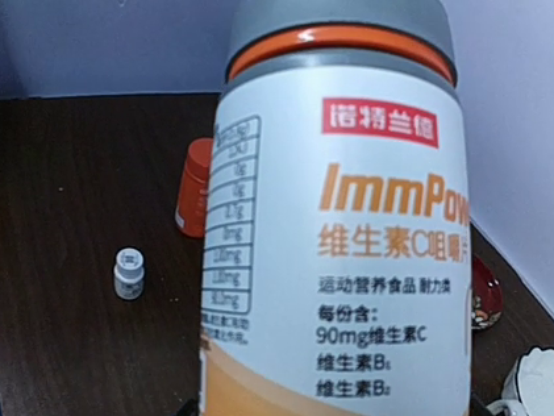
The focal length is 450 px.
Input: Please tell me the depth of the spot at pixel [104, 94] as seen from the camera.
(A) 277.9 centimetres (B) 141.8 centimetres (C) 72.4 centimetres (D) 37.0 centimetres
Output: C
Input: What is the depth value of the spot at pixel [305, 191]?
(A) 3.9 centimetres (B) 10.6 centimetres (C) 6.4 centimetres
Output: C
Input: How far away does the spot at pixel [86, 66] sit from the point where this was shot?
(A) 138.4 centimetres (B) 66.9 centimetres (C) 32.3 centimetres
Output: B
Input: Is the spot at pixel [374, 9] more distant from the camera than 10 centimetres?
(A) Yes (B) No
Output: B
